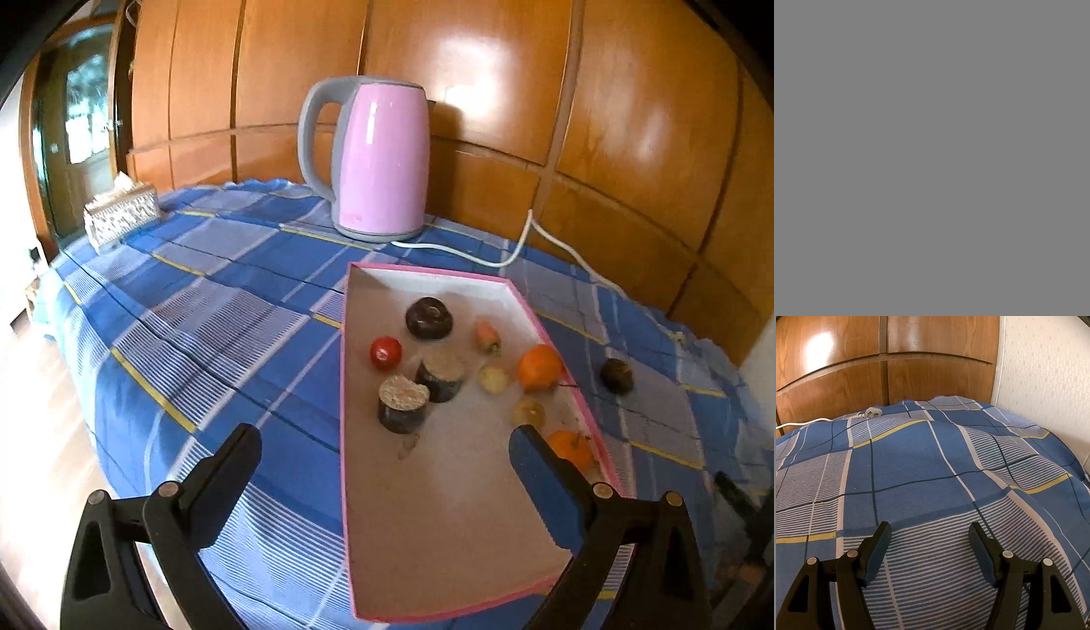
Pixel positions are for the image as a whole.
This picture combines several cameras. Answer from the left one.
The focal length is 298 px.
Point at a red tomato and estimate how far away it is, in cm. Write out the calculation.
Pixel: (386, 352)
Edges: (386, 336), (386, 372)
Apparent size = 372 - 336 = 36 px
Actual size ≈ 2.7 cm
Depth = focal length · actual size / apparent size = 298 · 2.7 / 36 = 22.4 cm
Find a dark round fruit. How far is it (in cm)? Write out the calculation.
Pixel: (429, 317)
Edges: (415, 301), (440, 339)
Apparent size = √((440 - 415)² + (339 - 301)²) = 45 px
Actual size ≈ 4.1 cm
Depth = focal length · actual size / apparent size = 298 · 4.1 / 45 = 27.2 cm
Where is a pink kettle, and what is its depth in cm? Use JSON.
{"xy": [382, 160], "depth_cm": 33.6}
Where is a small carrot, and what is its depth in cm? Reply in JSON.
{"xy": [486, 335], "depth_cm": 25.8}
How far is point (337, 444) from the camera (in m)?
0.185
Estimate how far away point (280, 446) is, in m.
0.175
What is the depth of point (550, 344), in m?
0.241
